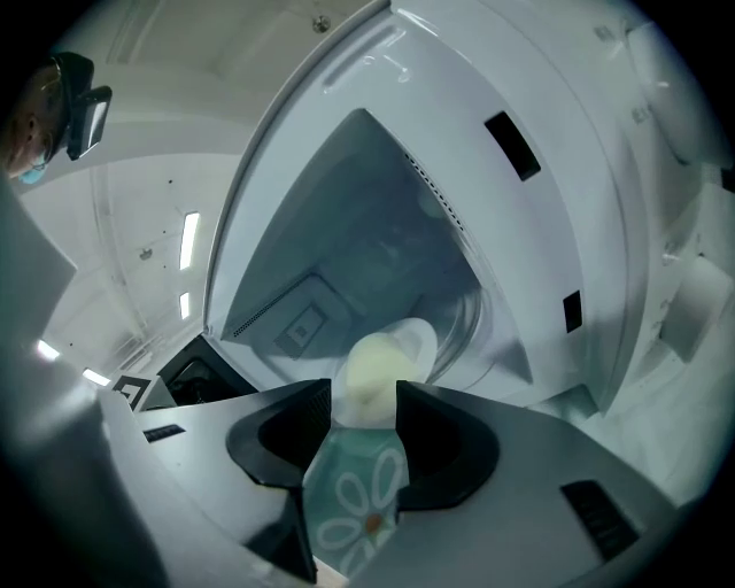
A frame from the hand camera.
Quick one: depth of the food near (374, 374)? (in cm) It's roughly 15.8 cm from the lens.
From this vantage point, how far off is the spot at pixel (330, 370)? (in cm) That's 29.5 cm.
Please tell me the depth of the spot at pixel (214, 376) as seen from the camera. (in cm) Roughly 17.9 cm from the viewpoint.
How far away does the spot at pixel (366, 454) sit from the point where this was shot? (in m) About 0.167 m.
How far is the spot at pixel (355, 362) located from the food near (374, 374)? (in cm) Roughly 2.3 cm.
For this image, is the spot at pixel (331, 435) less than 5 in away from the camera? no
